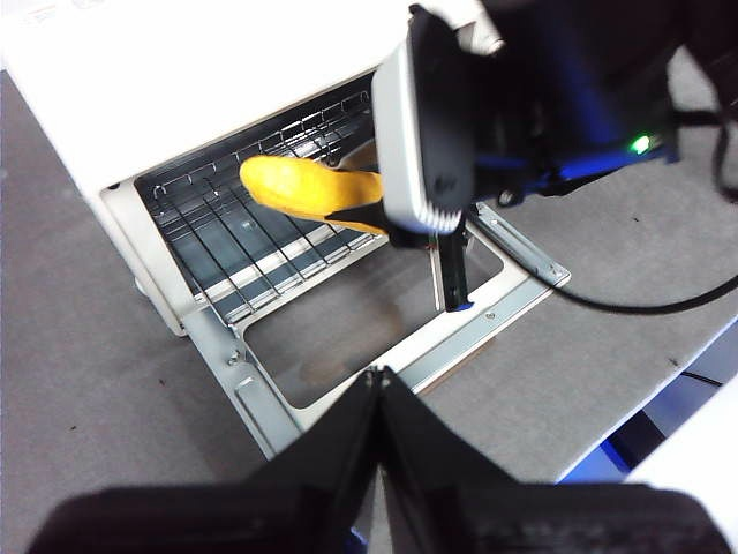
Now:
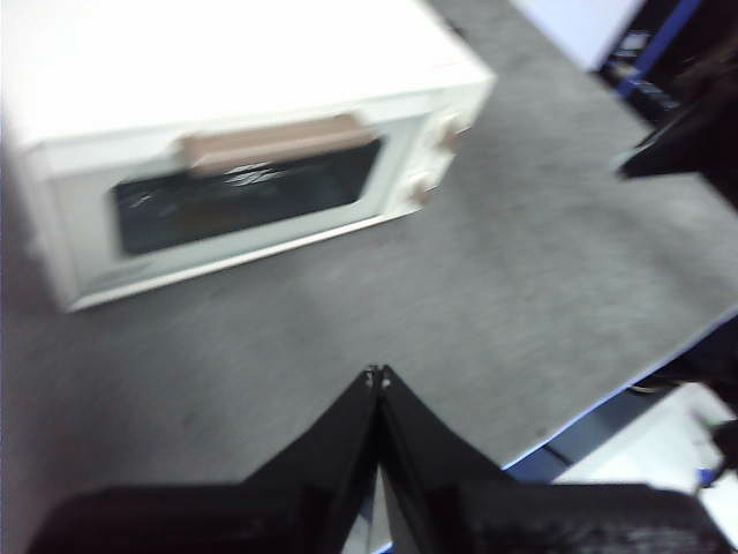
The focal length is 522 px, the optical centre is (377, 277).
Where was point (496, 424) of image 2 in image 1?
[624, 360]
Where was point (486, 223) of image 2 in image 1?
hidden
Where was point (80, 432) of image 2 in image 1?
[215, 440]
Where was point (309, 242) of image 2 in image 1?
hidden
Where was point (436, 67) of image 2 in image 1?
[460, 0]
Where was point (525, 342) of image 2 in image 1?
[641, 266]
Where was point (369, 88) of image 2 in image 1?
[391, 44]
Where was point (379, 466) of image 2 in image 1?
on the gripper
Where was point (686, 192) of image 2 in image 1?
out of view
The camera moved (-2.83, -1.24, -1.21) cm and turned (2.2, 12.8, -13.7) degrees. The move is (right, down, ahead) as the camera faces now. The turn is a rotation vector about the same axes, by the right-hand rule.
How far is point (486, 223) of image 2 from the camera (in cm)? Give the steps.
Match in image 1: hidden, so can't triangulate
Depth by eye ≈ 64.4 cm
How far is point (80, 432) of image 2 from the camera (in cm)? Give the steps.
Match in image 1: (215, 440)
Lens distortion: small
With the camera's turn undone = (215, 440) rotated by (-2.2, -12.8, 13.7) degrees = (30, 418)
Shift in x = 30 - 80 = -50 px
Pixels from centre = 30 - 377 = -347 px
Depth = (focal length * move right - pixels from centre * move ahead) / shift = (522 * (-2.83) - (-347) * (-1.21)) / (-50) = (-1477.26 - 419.87) / (-50) = -1897.13 / (-50) = 37.9 cm
